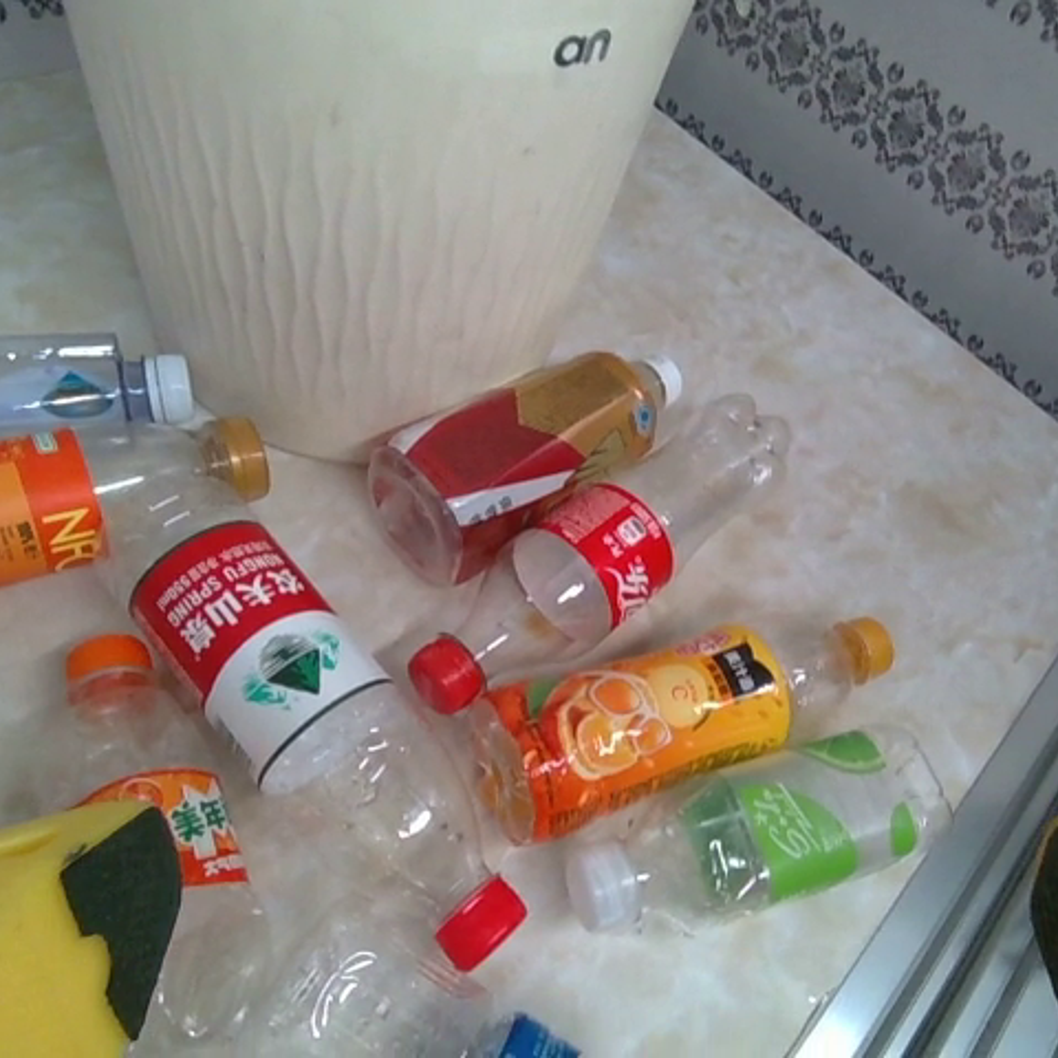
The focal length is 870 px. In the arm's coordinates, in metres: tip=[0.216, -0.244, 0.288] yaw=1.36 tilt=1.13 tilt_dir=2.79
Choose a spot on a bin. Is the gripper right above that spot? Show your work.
Bin: pixel (349, 199)
Going straight down, the gripper lands: below the image
Gap right in the image: about -0.067 m
Gap up in the image: about 0.251 m
Image right, in the arm's axes = (cos(yaw), sin(yaw)) = (cos(1.36), sin(1.36)) = (0.209, 0.978)
Image up, in the arm's axes = (-sin(yaw), cos(yaw)) = (-0.978, 0.209)
Move = gap right * image right + gap up * image up = -0.067 * (0.209, 0.978) + 0.251 * (-0.978, 0.209) = (-0.259, -0.013) m
New position = tip + move = (0.216, -0.244) + (-0.259, -0.013) = (-0.043, -0.257) m
Distance to move = sqrt((-0.259)^2 + (-0.013)^2) = 0.259 m
Lined up (within 0.02 m)? 0.259 >= 0.02, so no
